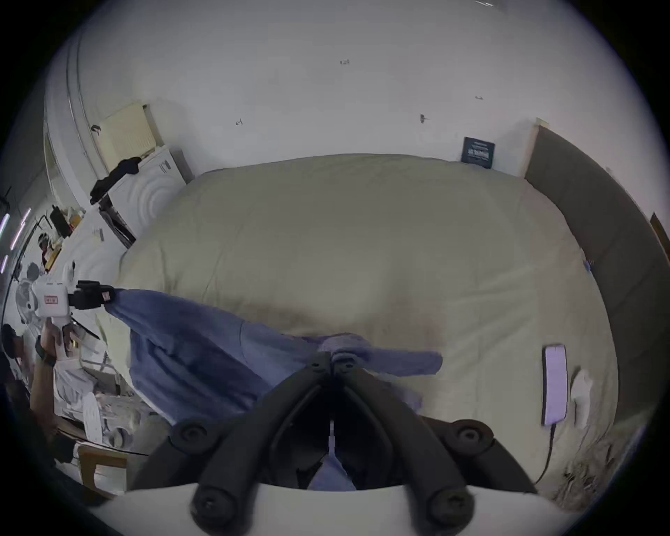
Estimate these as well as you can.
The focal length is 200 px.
the point at (451, 139) range from camera - 72 cm.
depth order the point at (300, 187) vs the point at (465, 418) - farther - The point at (300, 187).
distant one of the point at (439, 201), the point at (458, 179) - The point at (458, 179).
the point at (387, 168) depth (from camera) - 70 cm.
